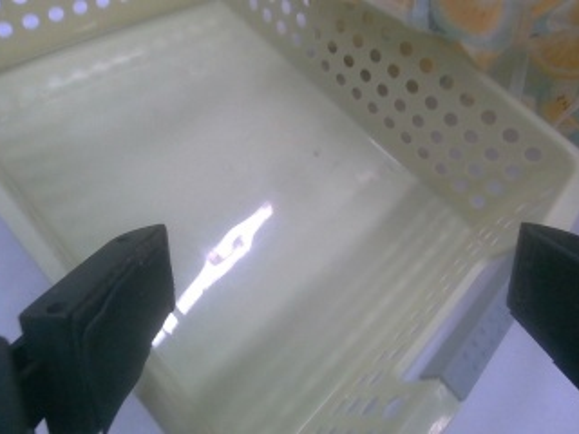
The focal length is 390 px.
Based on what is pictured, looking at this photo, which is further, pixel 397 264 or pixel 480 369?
pixel 397 264

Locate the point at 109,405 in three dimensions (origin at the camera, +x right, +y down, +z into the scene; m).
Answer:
(-0.031, 0.033, 0.068)

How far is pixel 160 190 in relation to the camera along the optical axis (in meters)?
0.22

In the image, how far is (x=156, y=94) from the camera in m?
0.26

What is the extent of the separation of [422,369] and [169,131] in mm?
194

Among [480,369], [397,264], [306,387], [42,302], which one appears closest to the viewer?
[42,302]

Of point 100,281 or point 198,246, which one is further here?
point 198,246

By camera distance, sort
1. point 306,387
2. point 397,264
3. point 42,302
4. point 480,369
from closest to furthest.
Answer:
1. point 42,302
2. point 480,369
3. point 306,387
4. point 397,264

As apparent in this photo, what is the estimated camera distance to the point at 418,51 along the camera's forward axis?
215 millimetres

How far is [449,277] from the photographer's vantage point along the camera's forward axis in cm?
21.8

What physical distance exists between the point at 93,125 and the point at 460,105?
21.2 centimetres

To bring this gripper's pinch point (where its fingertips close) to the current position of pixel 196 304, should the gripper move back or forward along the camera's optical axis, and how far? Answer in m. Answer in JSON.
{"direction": "forward", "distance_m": 0.086}

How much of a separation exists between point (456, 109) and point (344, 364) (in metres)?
0.15

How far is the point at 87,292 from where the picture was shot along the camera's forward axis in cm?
6.5

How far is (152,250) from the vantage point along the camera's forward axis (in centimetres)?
8.5

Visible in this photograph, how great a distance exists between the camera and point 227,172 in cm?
23.8

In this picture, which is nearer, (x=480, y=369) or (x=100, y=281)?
(x=100, y=281)

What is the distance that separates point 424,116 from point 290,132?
8.5cm

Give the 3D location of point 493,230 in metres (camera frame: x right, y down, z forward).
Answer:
(0.115, 0.008, 0.218)

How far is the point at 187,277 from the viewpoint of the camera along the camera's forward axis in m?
0.20

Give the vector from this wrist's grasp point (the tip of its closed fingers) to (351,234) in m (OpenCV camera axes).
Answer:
(0.024, 0.003, 0.123)

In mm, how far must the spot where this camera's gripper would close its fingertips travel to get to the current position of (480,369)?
66

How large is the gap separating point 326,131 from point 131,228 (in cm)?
14.0

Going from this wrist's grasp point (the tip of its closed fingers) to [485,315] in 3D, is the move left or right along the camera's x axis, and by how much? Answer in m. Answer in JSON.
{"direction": "right", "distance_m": 0.055}

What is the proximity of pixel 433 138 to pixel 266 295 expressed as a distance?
0.452 feet

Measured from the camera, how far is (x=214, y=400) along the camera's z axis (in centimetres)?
18.0

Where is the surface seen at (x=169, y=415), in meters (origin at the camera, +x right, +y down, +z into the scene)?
(-0.029, 0.048, 0.095)
